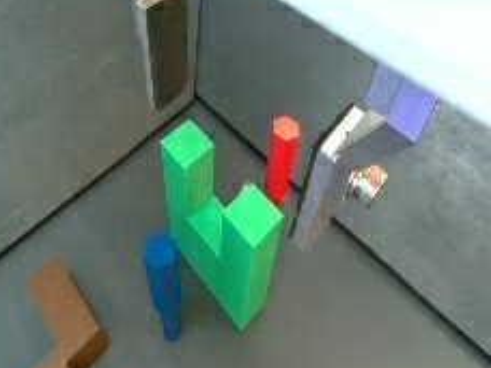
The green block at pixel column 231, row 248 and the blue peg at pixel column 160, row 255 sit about 0.055 m from each other.
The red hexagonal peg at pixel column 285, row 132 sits 0.266 m from the camera.
